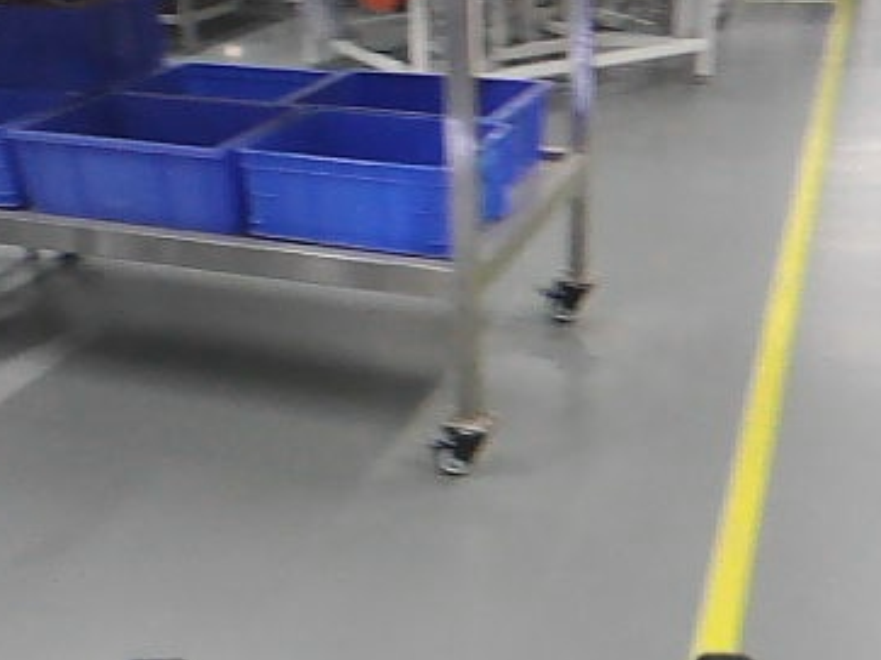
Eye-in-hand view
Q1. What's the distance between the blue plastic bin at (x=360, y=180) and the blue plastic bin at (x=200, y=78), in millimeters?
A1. 802

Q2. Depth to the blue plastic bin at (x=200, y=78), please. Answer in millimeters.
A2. 2680

